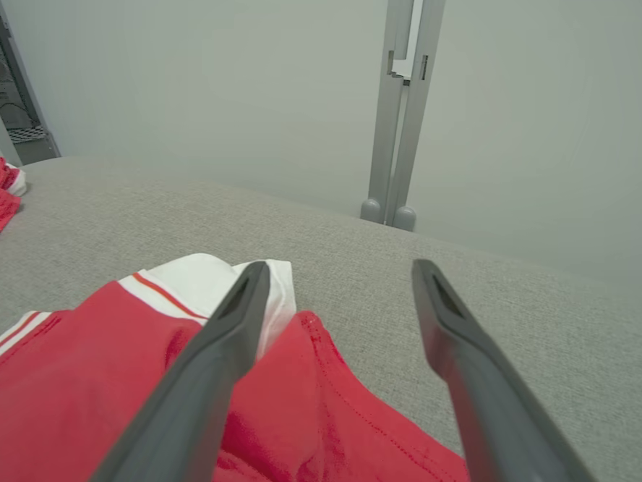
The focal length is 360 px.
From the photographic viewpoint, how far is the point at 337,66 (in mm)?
595

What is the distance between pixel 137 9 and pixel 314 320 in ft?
2.52

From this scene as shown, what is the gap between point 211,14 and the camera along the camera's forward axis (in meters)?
0.64

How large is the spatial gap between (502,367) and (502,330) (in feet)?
0.73

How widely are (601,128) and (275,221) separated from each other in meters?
0.47

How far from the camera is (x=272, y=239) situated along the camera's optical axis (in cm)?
35.3

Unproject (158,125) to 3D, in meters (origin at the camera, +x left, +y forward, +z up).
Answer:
(0.377, 0.829, 0.268)

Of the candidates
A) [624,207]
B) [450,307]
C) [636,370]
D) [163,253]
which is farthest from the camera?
[624,207]

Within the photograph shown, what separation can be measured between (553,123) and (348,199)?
1.187ft

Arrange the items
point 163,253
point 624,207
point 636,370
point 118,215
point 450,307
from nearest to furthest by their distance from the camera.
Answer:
point 450,307
point 636,370
point 163,253
point 118,215
point 624,207

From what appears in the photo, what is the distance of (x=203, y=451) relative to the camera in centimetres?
6.4

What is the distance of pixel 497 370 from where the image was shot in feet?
0.23

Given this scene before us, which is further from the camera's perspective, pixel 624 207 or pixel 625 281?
pixel 625 281

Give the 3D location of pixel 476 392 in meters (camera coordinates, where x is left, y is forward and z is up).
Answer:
(-0.030, 0.068, -0.029)

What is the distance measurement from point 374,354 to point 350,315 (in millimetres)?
37

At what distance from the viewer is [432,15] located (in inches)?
19.86

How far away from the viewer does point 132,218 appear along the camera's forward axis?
378 millimetres

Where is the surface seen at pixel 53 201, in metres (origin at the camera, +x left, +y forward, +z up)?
(0.307, 0.408, 0.045)

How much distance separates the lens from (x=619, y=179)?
0.50 m

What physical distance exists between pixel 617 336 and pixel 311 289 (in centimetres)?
24.2

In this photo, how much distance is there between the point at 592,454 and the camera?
0.19 meters

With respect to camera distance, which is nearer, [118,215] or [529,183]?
[118,215]

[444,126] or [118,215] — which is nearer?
[118,215]
